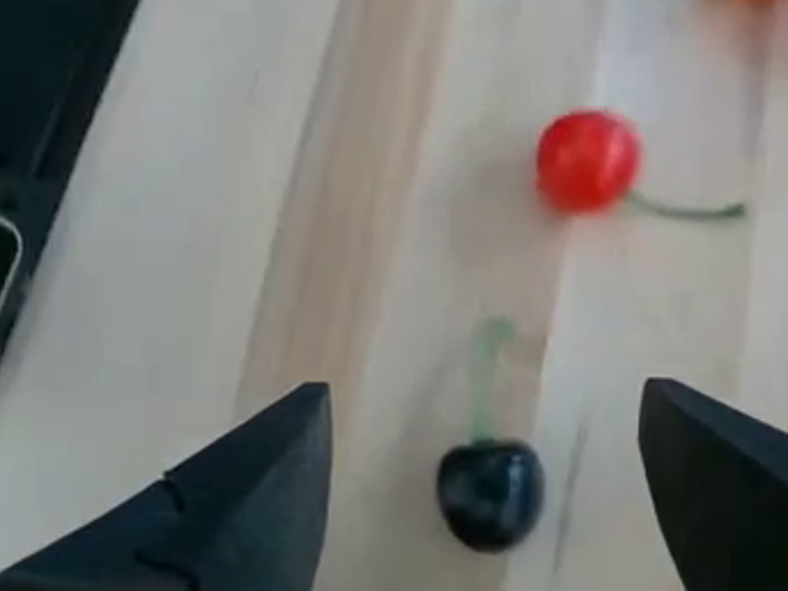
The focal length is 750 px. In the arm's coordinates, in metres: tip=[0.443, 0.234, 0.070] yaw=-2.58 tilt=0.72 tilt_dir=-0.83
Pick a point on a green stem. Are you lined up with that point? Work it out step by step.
Green stem: pixel (690, 215)
Spot straight below the gripper: (521, 471)
Error right in the image ≈ 0.044 m
Error up in the image ≈ 0.067 m
Image right, in the arm's axes = (cos(yaw), sin(yaw)) = (cos(-2.58), sin(-2.58)) = (-0.846, -0.533)
Image up, in the arm's axes = (-sin(yaw), cos(yaw)) = (0.533, -0.846)
Move = error right * image right + error up * image up = 0.044 * (-0.846, -0.533) + 0.067 * (0.533, -0.846) = (-0.002, -0.080) m
Goal = tip + move = (0.443, 0.234) + (-0.002, -0.080) = (0.441, 0.154) m
Distance to move = sqrt((-0.002)^2 + (-0.080)^2) = 0.080 m
Lined up (within 0.02 m)? 0.080 >= 0.02, so no
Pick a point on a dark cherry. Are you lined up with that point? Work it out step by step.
Dark cherry: pixel (490, 472)
Spot straight below the gripper: (521, 471)
Error right in the image ≈ -0.006 m
Error up in the image ≈ -0.001 m
Image right, in the arm's axes = (cos(yaw), sin(yaw)) = (cos(-2.58), sin(-2.58)) = (-0.846, -0.533)
Image up, in the arm's axes = (-sin(yaw), cos(yaw)) = (0.533, -0.846)
Move = error right * image right + error up * image up = -0.006 * (-0.846, -0.533) + (-0.001) * (0.533, -0.846) = (0.005, 0.004) m
Goal = tip + move = (0.443, 0.234) + (0.005, 0.004) = (0.448, 0.238) m
Distance to move = sqrt(0.005^2 + 0.004^2) = 0.006 m
Lined up (within 0.02 m)? 0.006 < 0.02, so yes
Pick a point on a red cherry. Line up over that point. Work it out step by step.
Red cherry: pixel (591, 141)
Spot straight below the gripper: (521, 471)
Error right in the image ≈ 0.020 m
Error up in the image ≈ 0.076 m
Image right, in the arm's axes = (cos(yaw), sin(yaw)) = (cos(-2.58), sin(-2.58)) = (-0.846, -0.533)
Image up, in the arm's axes = (-sin(yaw), cos(yaw)) = (0.533, -0.846)
Move = error right * image right + error up * image up = 0.020 * (-0.846, -0.533) + 0.076 * (0.533, -0.846) = (0.024, -0.075) m
Goal = tip + move = (0.443, 0.234) + (0.024, -0.075) = (0.467, 0.159) m
Distance to move = sqrt(0.024^2 + (-0.075)^2) = 0.079 m
Lined up to begin with (within 0.02 m)? 0.079 >= 0.02, so no
